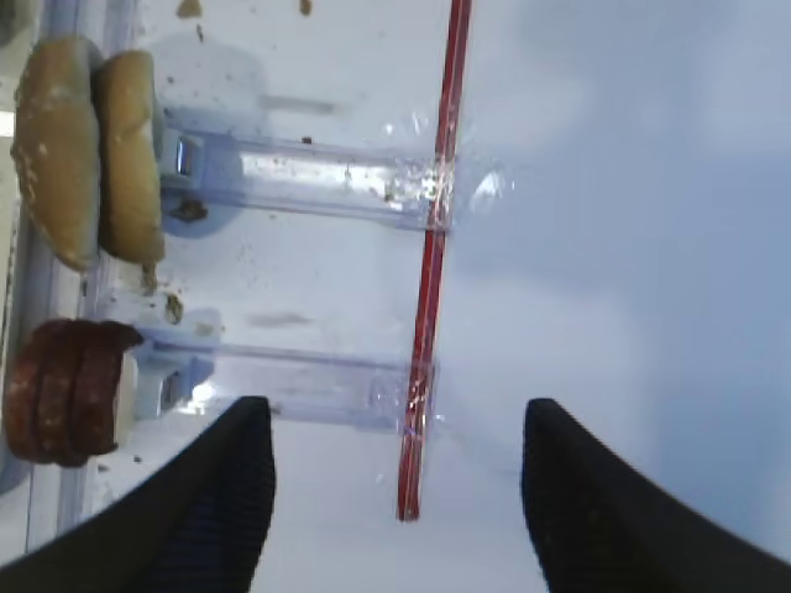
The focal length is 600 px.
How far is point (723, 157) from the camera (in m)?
0.318
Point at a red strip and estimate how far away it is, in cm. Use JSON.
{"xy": [429, 283], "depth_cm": 31.1}
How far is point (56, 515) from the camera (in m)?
0.304
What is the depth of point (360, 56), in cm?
30.6
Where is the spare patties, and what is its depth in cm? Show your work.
Location: (61, 389)
Edge pixels: (50, 463), (85, 320)
Apparent size = sqrt((85 - 50)^2 + (463 - 320)^2) = 147 px
Physical size ≈ 6.0 cm
Distance = focal length * physical size / apparent size = 600 * 6.0 / 147 = 24.5 cm
